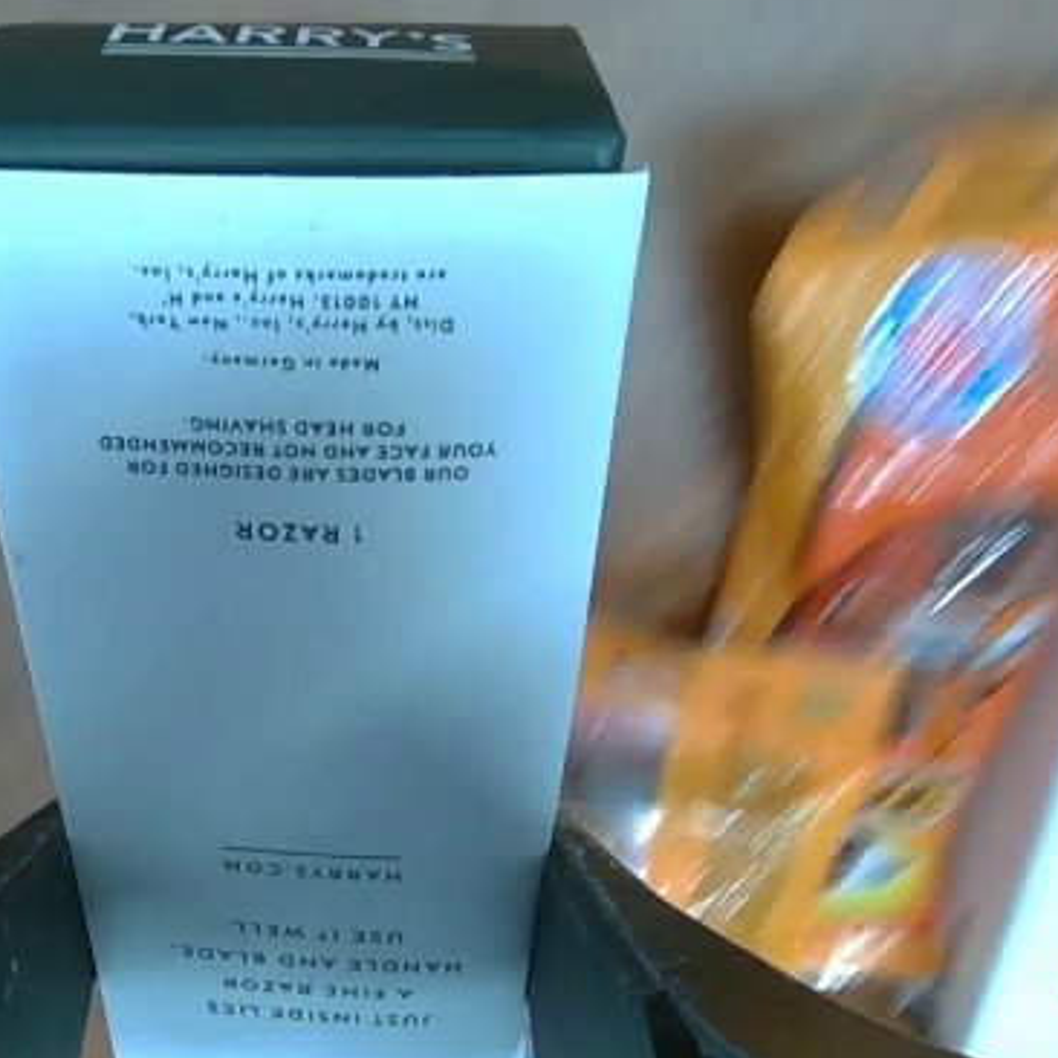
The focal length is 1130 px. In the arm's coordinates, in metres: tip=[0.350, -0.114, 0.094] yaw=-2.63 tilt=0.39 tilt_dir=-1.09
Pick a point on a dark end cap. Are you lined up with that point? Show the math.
Dark end cap: pixel (281, 111)
Spot straight below the gripper: (311, 819)
Offset right in the picture ≈ 0.001 m
Offset up in the picture ≈ 0.085 m
Picture right, in the arm's axes = (cos(yaw), sin(yaw)) = (cos(-2.63), sin(-2.63)) = (-0.872, -0.490)
Picture up, in the arm's axes = (-sin(yaw), cos(yaw)) = (0.490, -0.872)
Move = offset right * picture right + offset up * picture up = 0.001 * (-0.872, -0.490) + 0.085 * (0.490, -0.872) = (0.041, -0.075) m
New position = tip + move = (0.350, -0.114) + (0.041, -0.075) = (0.391, -0.189) m
Distance to move = sqrt(0.041^2 + (-0.075)^2) = 0.085 m
Lined up (within 0.02 m)? 0.085 >= 0.02, so no
